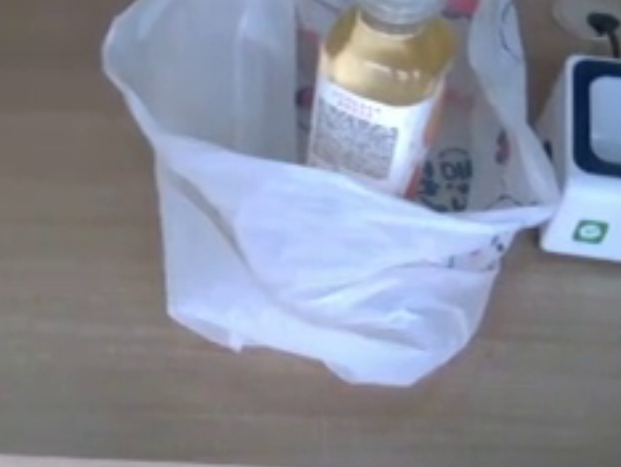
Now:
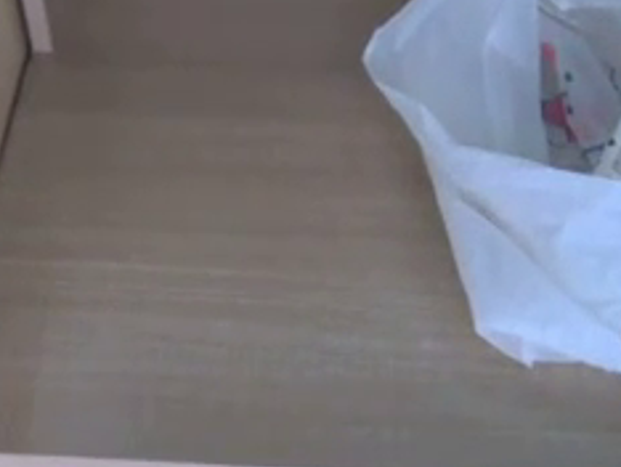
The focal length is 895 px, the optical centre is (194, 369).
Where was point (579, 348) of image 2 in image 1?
[261, 332]
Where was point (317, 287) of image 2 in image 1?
[43, 275]
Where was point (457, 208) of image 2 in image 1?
[170, 193]
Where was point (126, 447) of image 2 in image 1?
out of view
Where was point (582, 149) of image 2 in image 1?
hidden
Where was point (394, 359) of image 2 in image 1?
[105, 344]
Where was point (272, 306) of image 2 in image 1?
out of view
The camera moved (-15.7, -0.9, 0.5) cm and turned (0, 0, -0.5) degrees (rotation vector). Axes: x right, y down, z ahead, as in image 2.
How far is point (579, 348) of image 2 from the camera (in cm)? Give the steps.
In image 1: (261, 332)
Lens distortion: small
With the camera's turn undone = (261, 332) rotated by (0, 0, 0.5) degrees = (261, 333)
Disparity in x = 261 - 579 = -318 px
Pixels from centre = 261 - 194 = 67 px
Depth = (focal length * move right - pixels from centre * move ahead) / disparity = (895 * (-15.7) - 67 * 0.5) / (-318) = (-14051.5 - 33.5) / (-318) = -14085 / (-318) = 44.3 cm
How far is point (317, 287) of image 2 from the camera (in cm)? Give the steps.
In image 1: (43, 275)
Lens distortion: small
With the camera's turn undone = (43, 275) rotated by (0, 0, 0.5) degrees = (44, 274)
Disparity in x = 44 - 317 = -273 px
Pixels from centre = 44 - 194 = -150 px
Depth = (focal length * move right - pixels from centre * move ahead) / disparity = (895 * (-15.7) - (-150) * 0.5) / (-273) = (-14051.5 - (-75)) / (-273) = -13976.5 / (-273) = 51.2 cm
